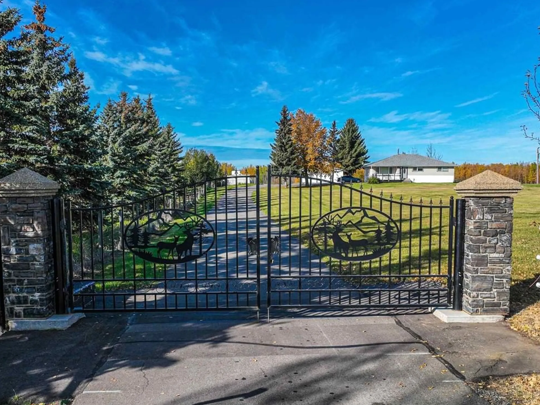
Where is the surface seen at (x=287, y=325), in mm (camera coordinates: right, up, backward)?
(237, -1719, -5683)

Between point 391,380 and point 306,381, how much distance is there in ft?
2.75

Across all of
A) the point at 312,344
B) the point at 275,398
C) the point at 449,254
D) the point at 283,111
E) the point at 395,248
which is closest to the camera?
the point at 275,398

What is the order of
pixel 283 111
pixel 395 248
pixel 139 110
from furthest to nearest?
pixel 283 111 > pixel 139 110 > pixel 395 248

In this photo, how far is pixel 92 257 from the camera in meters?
6.11

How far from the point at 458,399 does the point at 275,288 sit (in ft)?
15.3

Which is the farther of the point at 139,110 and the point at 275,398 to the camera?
the point at 139,110

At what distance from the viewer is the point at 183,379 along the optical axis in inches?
159

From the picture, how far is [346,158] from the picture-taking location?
5556 centimetres

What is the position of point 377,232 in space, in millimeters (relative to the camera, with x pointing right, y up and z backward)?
(1551, -435, -6001)

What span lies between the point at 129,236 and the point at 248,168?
15.7 feet

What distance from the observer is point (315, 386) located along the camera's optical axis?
3.90 m

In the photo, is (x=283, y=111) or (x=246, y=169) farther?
(x=283, y=111)

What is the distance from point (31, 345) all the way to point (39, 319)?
64 cm

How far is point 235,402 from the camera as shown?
3579mm

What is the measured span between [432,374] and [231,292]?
295cm

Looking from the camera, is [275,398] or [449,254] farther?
[449,254]

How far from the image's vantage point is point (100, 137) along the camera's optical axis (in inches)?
669

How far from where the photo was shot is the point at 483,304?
5.83 metres

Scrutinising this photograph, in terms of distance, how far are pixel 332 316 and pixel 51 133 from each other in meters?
9.42

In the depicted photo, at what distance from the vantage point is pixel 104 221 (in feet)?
52.0

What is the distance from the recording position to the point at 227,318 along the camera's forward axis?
19.8 ft

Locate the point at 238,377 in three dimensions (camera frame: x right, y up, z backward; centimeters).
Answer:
(-32, -177, -407)
